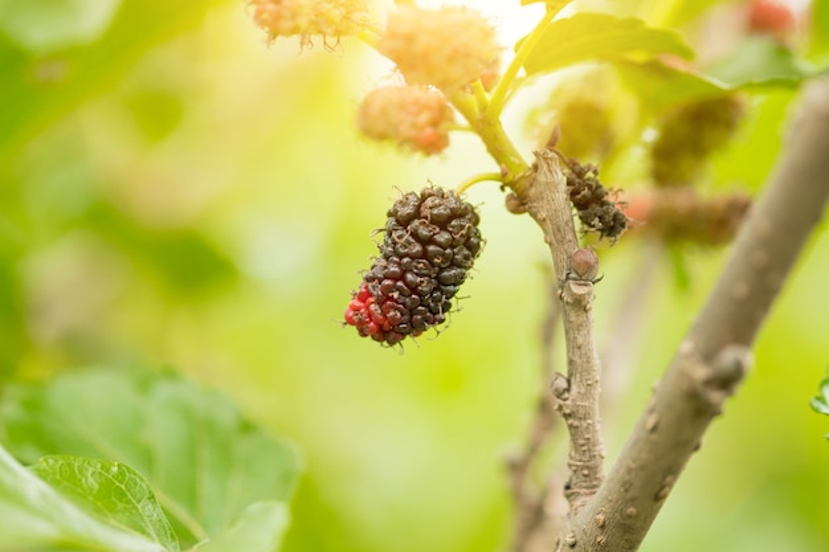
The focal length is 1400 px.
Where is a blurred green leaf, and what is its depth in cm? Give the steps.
Pixel: (601, 43)
Opposite edges: (517, 46), (681, 37)
Span in the image = sqrt((681 - 517)^2 + (46 - 37)^2) = 164 px
True span: about 2.7 cm
Distance from the camera = focal length * true span / span in the image = 1400 * 2.7 / 164 = 23.0 cm
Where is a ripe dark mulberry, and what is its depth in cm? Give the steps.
Pixel: (416, 266)
Opposite edges: (374, 339), (457, 195)
Span in the image = sqrt((457 - 374)^2 + (339 - 195)^2) = 166 px
True span: about 2.6 cm
Distance from the camera = focal length * true span / span in the image = 1400 * 2.6 / 166 = 21.9 cm
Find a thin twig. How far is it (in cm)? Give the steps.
Pixel: (576, 330)
Opposite edges: (547, 150), (589, 497)
Span in the image = sqrt((589 - 547)^2 + (497 - 150)^2) = 350 px
True span: about 5.2 cm
Distance from the camera = focal length * true span / span in the image = 1400 * 5.2 / 350 = 20.8 cm
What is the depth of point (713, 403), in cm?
17.8
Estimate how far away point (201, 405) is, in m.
0.283
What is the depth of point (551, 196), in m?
0.209
